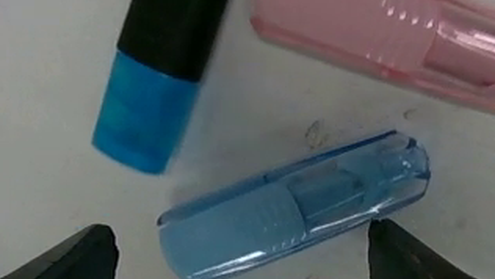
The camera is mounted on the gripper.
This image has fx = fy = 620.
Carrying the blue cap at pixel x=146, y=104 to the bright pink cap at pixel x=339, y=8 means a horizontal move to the right in the frame.
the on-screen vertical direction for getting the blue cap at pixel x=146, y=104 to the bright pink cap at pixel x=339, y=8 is up
